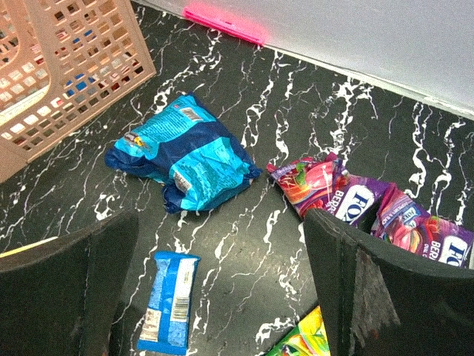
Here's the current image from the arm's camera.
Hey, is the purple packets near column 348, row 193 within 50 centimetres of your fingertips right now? yes
